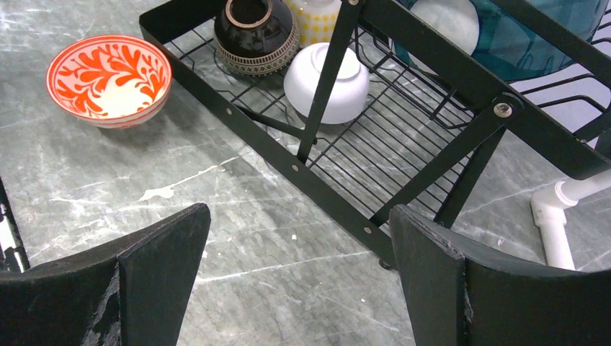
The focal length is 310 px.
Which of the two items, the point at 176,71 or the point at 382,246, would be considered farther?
the point at 176,71

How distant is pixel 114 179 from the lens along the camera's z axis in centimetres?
33.1

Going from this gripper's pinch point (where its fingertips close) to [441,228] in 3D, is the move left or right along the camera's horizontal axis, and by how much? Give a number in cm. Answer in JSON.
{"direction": "right", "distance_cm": 5.1}

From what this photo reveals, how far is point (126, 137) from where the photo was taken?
1.165ft

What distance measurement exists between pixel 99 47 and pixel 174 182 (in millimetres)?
169

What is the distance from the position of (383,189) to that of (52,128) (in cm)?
38.8

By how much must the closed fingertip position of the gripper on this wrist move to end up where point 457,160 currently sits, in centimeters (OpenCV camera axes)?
(10.4, -2.6, 5.9)

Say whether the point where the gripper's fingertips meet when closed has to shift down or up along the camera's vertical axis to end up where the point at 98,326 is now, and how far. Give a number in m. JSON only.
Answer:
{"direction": "down", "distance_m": 0.018}

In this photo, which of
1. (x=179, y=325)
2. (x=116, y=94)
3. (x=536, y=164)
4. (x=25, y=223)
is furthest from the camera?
(x=536, y=164)

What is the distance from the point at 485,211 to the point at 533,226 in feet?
0.236

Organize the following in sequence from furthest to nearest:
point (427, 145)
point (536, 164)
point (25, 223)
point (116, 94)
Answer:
1. point (536, 164)
2. point (427, 145)
3. point (116, 94)
4. point (25, 223)

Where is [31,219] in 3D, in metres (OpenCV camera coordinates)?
(-0.269, 0.046, 0.297)

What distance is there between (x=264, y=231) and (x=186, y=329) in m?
0.115

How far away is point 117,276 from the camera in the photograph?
0.081 metres

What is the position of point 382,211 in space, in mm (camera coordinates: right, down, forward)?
(71, 39, 308)

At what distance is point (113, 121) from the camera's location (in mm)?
300

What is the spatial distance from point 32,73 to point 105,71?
9.6cm

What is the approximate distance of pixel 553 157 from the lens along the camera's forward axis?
6.52 inches

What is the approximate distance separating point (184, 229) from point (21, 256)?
0.272 m

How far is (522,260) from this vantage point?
0.081m

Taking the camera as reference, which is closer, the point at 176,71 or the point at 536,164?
the point at 176,71

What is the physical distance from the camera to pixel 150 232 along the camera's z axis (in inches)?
4.11

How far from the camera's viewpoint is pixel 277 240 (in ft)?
1.110

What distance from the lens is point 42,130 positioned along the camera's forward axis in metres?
0.338

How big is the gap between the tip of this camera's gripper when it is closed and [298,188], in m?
0.217

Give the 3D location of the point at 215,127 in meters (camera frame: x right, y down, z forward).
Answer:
(-0.119, -0.055, 0.385)

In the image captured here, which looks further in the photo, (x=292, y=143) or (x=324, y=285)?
(x=292, y=143)
